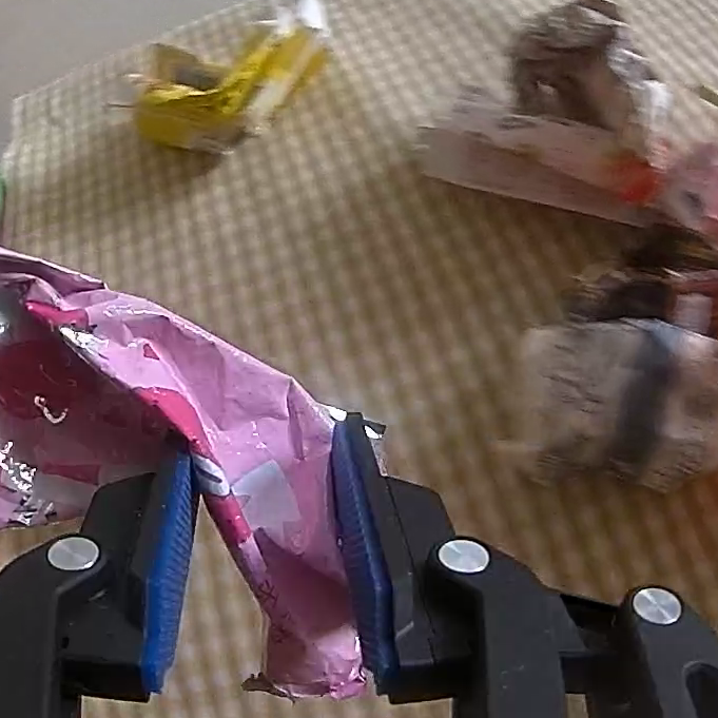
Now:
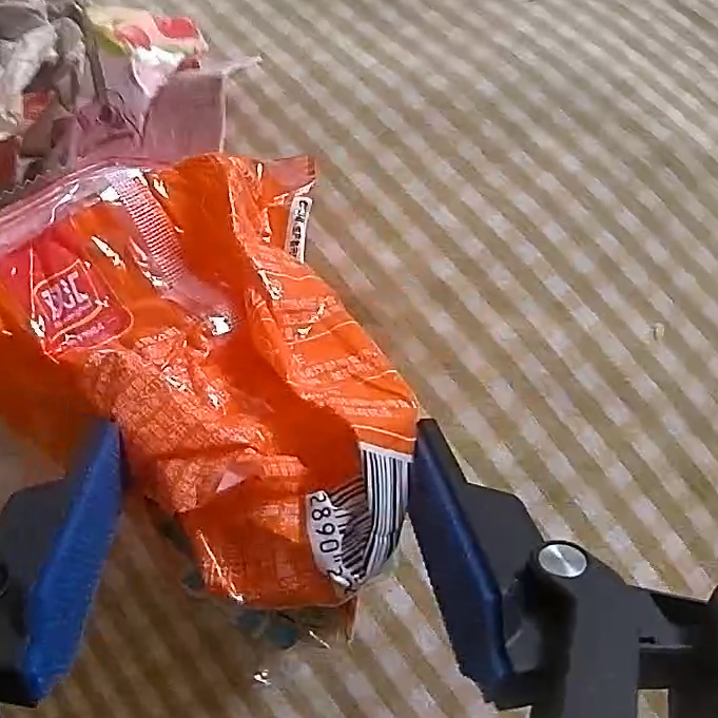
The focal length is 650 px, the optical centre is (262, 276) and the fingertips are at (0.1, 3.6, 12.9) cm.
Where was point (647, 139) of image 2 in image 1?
out of view
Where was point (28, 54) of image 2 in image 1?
[657, 101]
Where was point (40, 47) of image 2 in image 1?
[664, 99]
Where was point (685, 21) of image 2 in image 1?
out of view
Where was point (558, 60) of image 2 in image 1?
out of view
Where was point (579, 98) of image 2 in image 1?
out of view
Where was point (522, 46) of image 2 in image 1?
out of view
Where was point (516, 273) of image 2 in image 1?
out of view
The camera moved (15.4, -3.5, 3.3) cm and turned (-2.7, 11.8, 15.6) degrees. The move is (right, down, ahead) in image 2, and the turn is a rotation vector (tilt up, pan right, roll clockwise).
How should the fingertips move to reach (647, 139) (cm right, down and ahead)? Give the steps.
Match in image 1: out of view, so can't triangulate
Estimated depth ≈ 17.0 cm
Right of the camera ≈ 11.7 cm
Down from the camera ≈ -4.2 cm
Offset = (right, down, depth) - fingertips = (11.7, -4.2, 17.0) - (0.1, 3.6, 12.9) = (11.6, -7.8, 4.1) cm
Between the fingers? no
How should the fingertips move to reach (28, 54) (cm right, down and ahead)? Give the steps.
Match in image 1: (657, 101)
Lens distortion: too large to triangulate
Estimated depth ≈ 18.9 cm
Right of the camera ≈ -7.5 cm
Down from the camera ≈ -7.1 cm
Offset = (right, down, depth) - fingertips = (-7.5, -7.1, 18.9) - (0.1, 3.6, 12.9) = (-7.6, -10.7, 6.0) cm
Between the fingers? no
